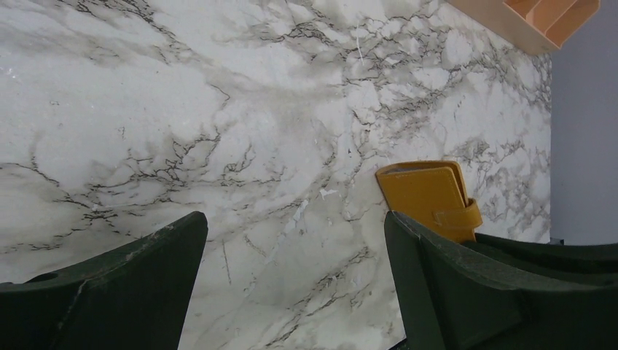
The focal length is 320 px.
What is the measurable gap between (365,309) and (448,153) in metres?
0.215

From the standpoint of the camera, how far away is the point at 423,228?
0.389 feet

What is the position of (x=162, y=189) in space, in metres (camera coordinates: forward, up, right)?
(0.188, -0.007, -0.089)

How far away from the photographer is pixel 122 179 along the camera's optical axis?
0.572ft

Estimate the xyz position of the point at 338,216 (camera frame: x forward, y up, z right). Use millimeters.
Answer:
(278, -34, 23)

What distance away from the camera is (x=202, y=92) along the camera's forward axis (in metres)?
0.200

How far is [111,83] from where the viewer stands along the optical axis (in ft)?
0.556

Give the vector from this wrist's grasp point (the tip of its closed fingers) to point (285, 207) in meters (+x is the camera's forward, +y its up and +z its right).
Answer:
(0.094, -0.003, -0.013)

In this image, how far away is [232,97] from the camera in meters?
0.212

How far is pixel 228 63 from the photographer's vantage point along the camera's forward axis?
0.689 ft

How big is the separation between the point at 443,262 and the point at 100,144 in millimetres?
175

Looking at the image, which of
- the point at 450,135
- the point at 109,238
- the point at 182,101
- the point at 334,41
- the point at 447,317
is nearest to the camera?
the point at 447,317

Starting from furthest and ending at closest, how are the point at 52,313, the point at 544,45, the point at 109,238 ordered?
the point at 544,45 → the point at 109,238 → the point at 52,313

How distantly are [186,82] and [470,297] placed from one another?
18.8cm

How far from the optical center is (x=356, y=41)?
284 millimetres

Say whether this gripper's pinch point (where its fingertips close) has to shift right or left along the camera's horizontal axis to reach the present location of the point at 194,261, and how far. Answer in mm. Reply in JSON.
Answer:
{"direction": "left", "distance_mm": 42}

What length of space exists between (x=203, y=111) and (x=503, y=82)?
0.479 m

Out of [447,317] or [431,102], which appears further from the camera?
[431,102]

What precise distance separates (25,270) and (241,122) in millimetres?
139

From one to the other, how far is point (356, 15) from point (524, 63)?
0.420 meters

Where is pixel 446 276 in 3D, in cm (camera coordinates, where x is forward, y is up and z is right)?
(8.6, -2.7, 3.7)

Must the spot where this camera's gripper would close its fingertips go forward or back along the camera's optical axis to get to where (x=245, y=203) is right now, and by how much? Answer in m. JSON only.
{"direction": "forward", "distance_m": 0.072}

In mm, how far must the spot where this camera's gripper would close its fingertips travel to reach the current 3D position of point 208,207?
83

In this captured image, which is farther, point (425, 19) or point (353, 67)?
point (425, 19)

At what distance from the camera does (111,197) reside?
0.171m

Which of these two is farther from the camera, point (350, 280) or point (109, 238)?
point (350, 280)

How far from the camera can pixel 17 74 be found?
14.6 cm
